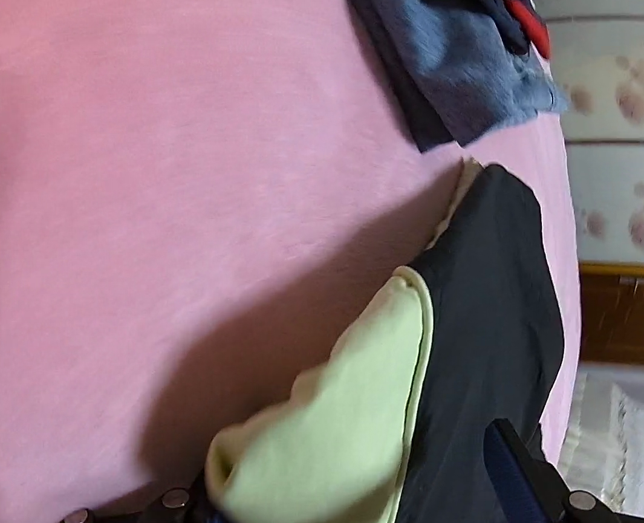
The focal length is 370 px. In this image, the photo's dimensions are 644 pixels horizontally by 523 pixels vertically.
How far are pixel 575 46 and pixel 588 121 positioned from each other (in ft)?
1.391

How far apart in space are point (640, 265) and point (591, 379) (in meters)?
0.732

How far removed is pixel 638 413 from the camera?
1.360 meters

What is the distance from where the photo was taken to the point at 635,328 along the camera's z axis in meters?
1.964

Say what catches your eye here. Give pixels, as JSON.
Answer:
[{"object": "pink bedsheet", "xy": [107, 193]}, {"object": "dark jacket", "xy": [491, 314]}]

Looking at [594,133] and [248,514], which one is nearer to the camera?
[248,514]

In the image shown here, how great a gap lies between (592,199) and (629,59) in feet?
2.774

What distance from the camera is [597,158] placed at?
60.06 inches

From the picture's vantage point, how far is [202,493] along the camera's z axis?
0.073m

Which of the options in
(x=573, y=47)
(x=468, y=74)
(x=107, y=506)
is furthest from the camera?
(x=573, y=47)

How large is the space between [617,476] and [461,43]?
185.5 cm

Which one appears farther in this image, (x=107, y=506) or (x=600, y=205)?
(x=600, y=205)

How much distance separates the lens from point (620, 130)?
1383 mm

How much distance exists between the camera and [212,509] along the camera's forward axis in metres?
0.068

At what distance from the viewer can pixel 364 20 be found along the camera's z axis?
0.140 metres

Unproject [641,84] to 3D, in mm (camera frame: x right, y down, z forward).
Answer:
(1502, -1010, 1209)

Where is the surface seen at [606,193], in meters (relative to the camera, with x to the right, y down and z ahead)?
(1.474, -0.445, 1.558)

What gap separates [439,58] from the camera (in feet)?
0.463
